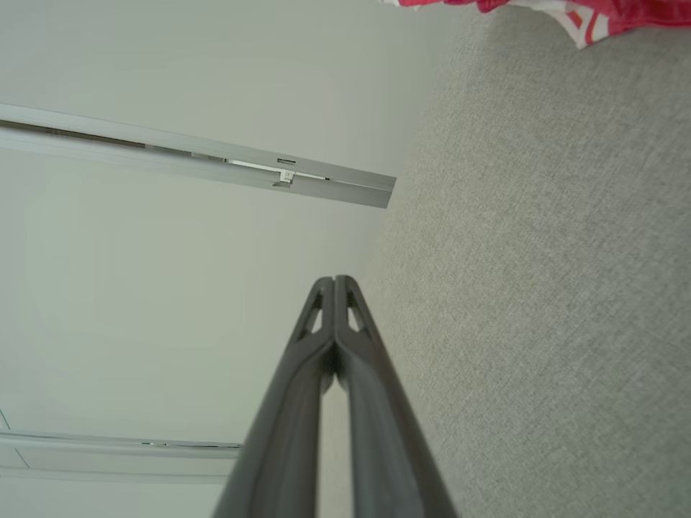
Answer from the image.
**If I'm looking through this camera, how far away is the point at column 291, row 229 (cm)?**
77.8 cm

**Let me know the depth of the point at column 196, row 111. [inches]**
24.3 in

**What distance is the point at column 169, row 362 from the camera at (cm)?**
94.4 cm

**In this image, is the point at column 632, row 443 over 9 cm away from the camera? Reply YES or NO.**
YES

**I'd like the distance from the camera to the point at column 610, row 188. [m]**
0.154 m

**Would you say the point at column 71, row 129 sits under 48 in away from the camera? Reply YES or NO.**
YES

